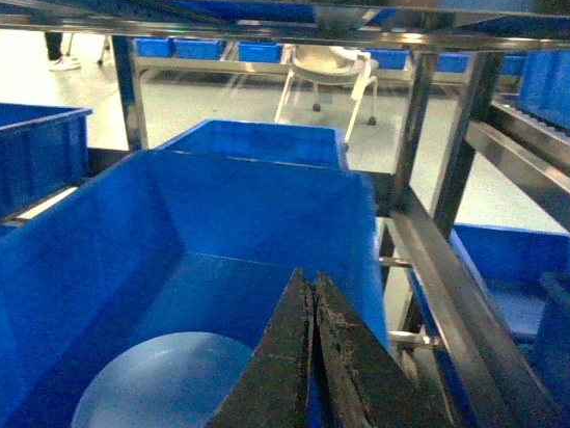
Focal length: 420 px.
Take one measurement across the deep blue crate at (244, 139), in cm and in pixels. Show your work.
True span ≈ 33.4 cm
Endpoints: (182, 133), (343, 149)
Span in pixels = sqrt((343 - 182)^2 + (149 - 133)^2) = 162 px
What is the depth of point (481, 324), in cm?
56.1
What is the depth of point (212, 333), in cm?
47.4
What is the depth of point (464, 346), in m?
0.538
